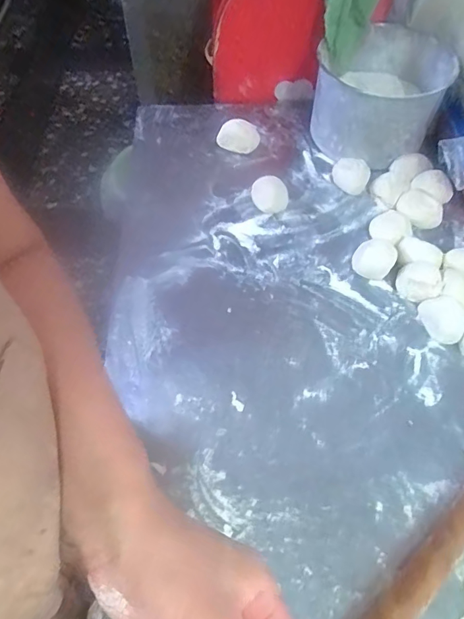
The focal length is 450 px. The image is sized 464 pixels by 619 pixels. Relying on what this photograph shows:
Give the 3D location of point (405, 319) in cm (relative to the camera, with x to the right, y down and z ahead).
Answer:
(23.6, 1.3, 61.2)

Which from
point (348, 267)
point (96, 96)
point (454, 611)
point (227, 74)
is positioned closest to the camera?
point (454, 611)

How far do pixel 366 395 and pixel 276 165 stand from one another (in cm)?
41.4

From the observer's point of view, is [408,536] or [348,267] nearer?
[408,536]

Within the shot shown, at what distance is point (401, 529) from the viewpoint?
0.47 meters

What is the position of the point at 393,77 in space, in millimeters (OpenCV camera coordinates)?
(282, -406, 774)

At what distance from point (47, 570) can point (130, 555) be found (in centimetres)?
3.8

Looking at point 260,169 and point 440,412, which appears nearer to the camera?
point 440,412

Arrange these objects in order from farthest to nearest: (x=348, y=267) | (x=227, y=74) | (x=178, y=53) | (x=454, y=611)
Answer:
1. (x=178, y=53)
2. (x=227, y=74)
3. (x=348, y=267)
4. (x=454, y=611)

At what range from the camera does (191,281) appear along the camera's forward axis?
0.65 m

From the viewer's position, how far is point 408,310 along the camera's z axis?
616 mm

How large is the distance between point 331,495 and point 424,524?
97mm

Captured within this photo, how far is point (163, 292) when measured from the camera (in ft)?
2.08

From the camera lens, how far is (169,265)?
65.7cm

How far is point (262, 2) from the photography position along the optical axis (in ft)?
2.44

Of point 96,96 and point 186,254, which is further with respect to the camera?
point 96,96

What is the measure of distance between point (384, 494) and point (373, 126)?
0.52m

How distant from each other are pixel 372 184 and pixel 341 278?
0.19 metres

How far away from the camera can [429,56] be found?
0.71 metres

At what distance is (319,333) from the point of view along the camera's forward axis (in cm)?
59.5

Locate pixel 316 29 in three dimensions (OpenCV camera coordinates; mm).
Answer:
(139, -458, 722)

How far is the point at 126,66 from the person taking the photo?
2.34 meters

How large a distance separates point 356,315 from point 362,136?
0.30 metres
